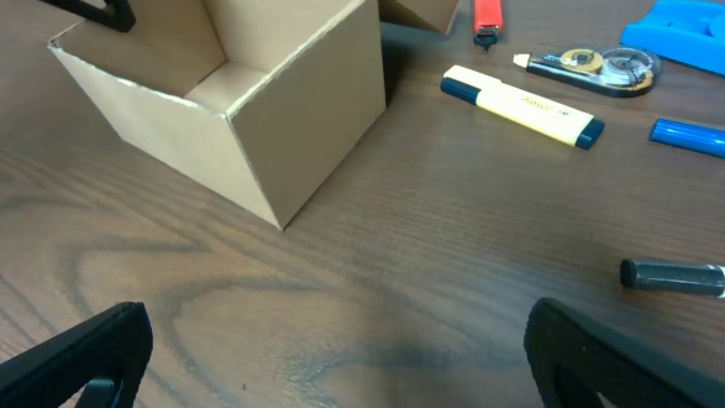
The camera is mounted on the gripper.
> Hey, is the marker at pixel 572,125 within 0.4 m of your fingertips right now?
A: No B: Yes
B
